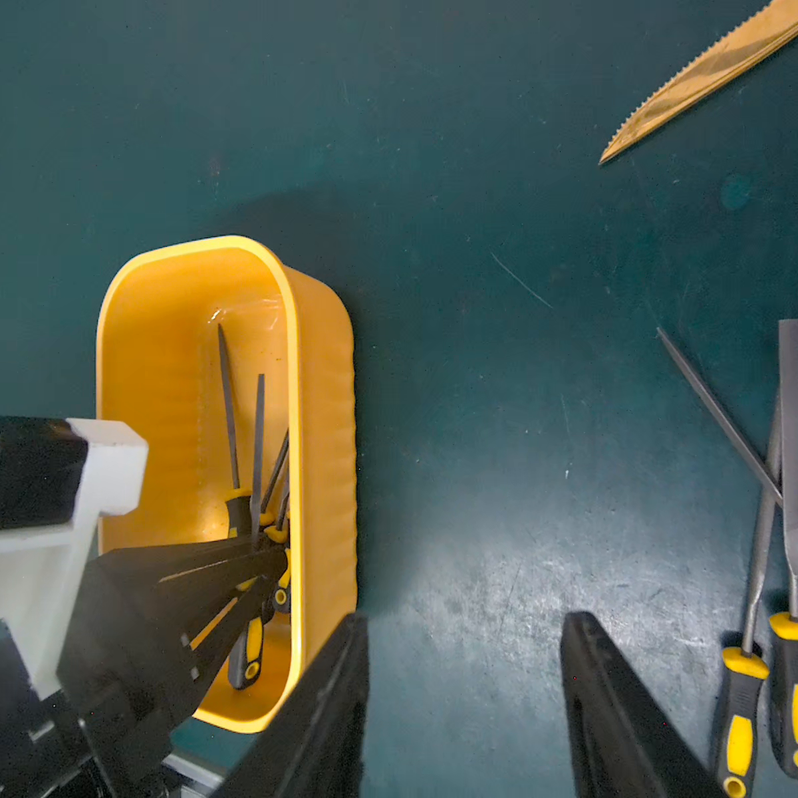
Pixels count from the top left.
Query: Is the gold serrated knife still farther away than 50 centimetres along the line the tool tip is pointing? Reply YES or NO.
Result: NO.
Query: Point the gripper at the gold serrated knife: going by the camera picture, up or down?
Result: Head up to aim at the gold serrated knife.
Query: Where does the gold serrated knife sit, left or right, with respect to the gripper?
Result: That's right.
